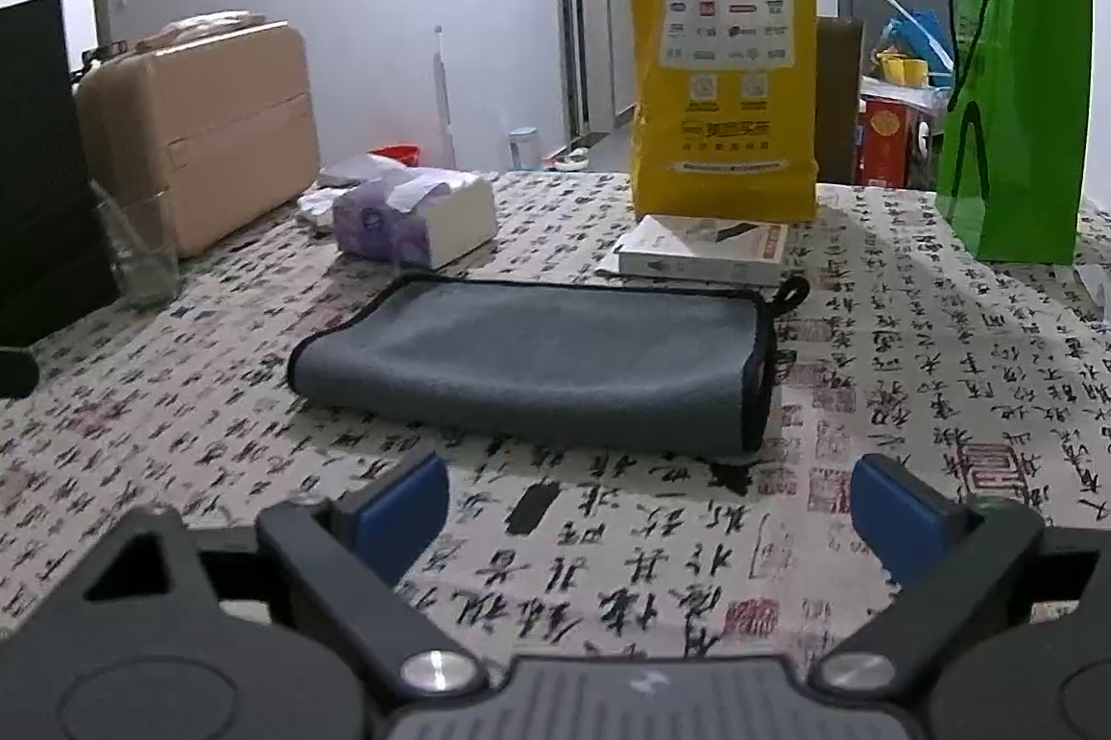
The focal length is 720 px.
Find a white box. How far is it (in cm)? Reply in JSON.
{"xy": [700, 249], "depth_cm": 58.0}
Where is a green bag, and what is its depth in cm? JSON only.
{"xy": [1021, 24], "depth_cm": 50.6}
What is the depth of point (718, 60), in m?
0.600
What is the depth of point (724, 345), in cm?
44.0
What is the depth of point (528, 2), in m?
3.161
